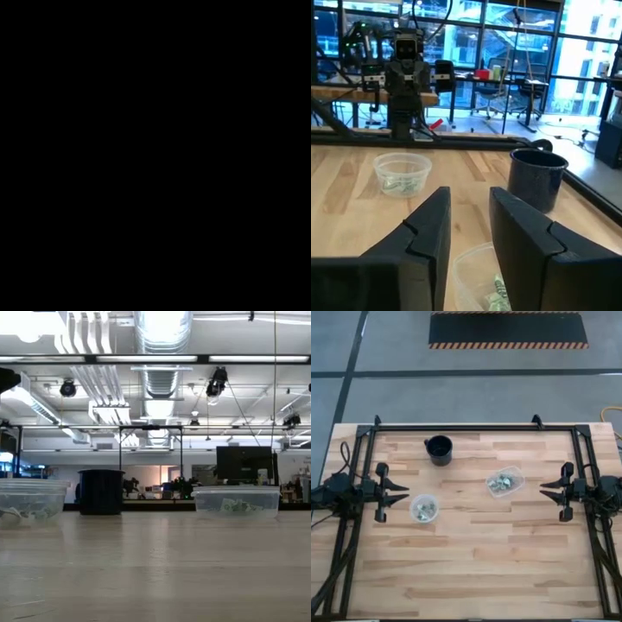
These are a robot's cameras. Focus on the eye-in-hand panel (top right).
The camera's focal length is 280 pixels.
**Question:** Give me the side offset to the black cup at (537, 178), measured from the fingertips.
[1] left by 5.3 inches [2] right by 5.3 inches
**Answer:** [2]

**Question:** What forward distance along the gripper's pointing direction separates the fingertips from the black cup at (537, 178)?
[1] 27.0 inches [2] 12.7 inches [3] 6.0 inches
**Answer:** [2]

